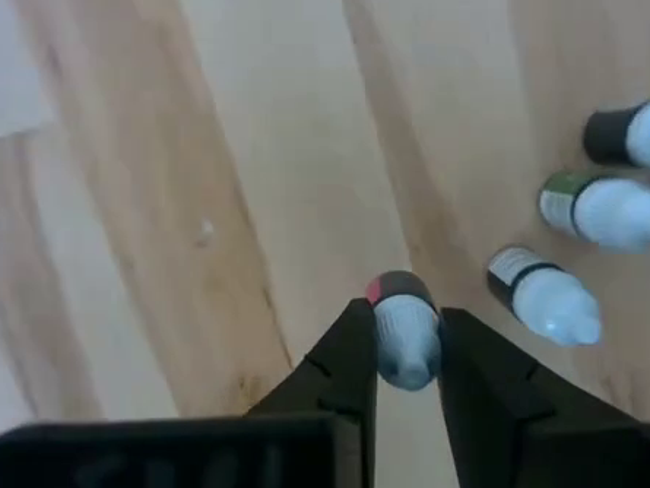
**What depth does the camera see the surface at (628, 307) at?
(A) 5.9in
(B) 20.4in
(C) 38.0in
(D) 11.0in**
A

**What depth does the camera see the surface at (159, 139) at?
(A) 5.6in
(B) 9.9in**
A

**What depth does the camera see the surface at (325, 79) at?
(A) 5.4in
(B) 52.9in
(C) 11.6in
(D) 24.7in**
A

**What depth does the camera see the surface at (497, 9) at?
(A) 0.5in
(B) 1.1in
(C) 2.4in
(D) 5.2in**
D

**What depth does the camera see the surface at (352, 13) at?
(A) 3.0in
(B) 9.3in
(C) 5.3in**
C

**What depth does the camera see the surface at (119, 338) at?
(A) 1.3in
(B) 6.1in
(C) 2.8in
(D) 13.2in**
B

